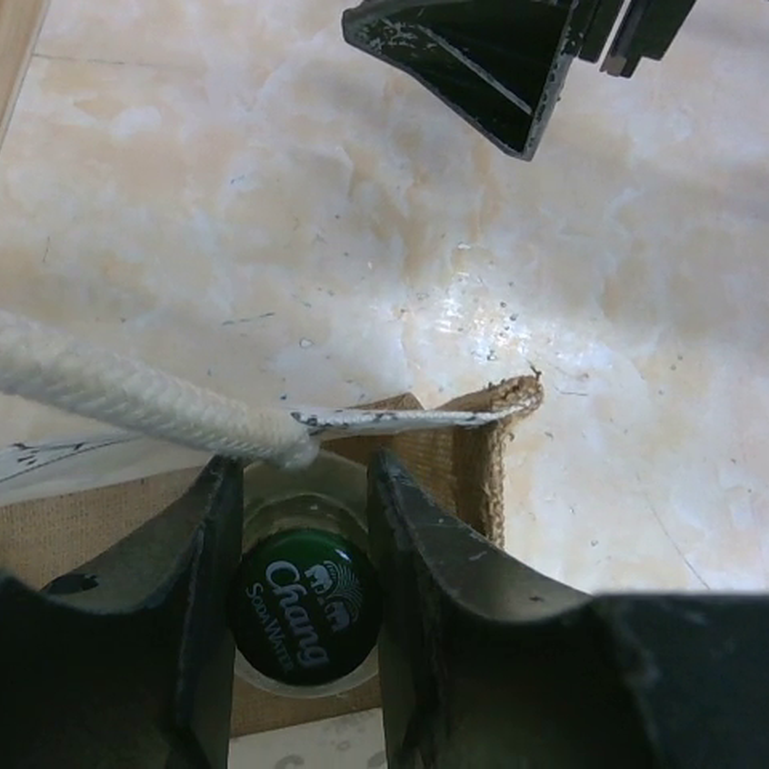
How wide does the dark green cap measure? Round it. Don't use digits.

three centimetres

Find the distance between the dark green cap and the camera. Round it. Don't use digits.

eleven centimetres

